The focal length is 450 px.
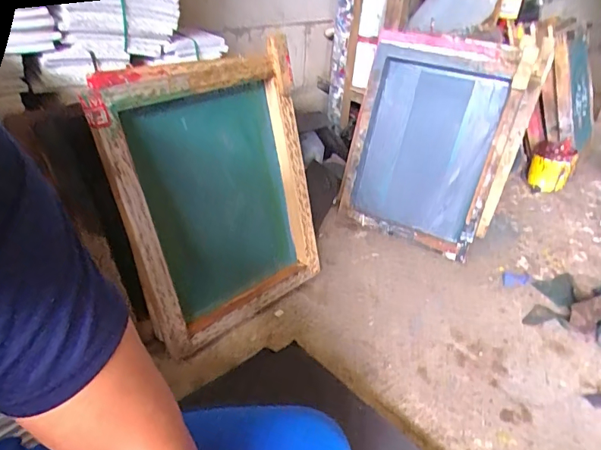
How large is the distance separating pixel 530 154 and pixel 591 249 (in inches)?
15.67

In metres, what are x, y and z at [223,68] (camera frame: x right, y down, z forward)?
(-0.133, -0.270, 0.774)

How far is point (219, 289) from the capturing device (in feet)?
2.802

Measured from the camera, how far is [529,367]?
0.844 m

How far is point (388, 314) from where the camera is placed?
3.050ft

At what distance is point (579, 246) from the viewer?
3.738 ft

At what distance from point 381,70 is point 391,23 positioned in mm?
118

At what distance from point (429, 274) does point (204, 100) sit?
0.626 metres

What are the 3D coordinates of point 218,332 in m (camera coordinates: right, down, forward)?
(-0.154, 0.201, 0.842)

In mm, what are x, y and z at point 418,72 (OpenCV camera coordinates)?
(283, -367, 1080)

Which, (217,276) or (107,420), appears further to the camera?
(217,276)

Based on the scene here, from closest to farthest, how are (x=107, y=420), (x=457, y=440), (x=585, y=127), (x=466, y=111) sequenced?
(x=107, y=420), (x=457, y=440), (x=466, y=111), (x=585, y=127)

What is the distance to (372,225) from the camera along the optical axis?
1167 mm

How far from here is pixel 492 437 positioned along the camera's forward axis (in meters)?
0.726

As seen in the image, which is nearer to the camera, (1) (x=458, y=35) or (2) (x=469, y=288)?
(2) (x=469, y=288)

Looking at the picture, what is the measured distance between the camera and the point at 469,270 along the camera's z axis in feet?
3.451

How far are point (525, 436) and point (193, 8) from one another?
127.9 centimetres

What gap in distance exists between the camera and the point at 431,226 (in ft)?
3.771

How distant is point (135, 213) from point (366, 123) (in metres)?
0.661

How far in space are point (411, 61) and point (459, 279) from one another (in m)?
0.512

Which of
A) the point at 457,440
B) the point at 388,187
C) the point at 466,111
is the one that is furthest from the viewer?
the point at 388,187

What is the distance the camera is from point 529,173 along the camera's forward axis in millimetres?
1390
